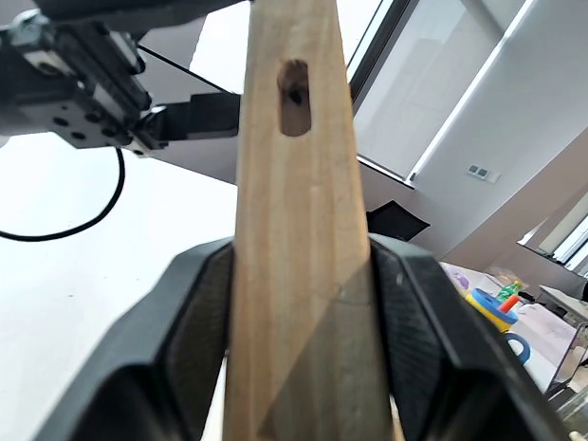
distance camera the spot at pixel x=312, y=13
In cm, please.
12 cm

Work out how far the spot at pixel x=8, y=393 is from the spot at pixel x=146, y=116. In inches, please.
11 in

